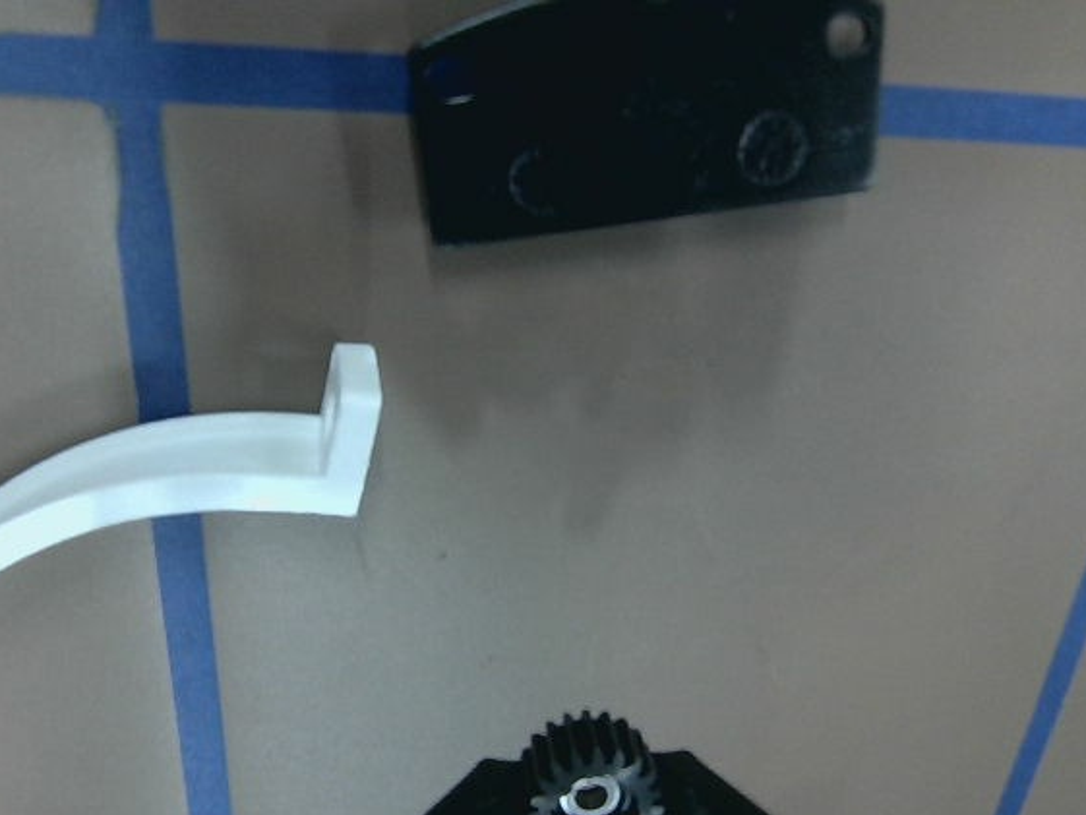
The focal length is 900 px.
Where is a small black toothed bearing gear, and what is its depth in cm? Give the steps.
Location: (595, 808)
Endpoints: (531, 798), (654, 776)
Size in pixels = sqrt((654 - 531)**2 + (798 - 776)**2) = 125 px
Real size ~ 2.0 cm
Depth = focal length * real size / size in pixels = 900 * 2.0 / 125 = 14.4 cm
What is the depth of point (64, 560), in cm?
18.6
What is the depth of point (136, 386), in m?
0.173
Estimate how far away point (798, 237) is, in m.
0.191
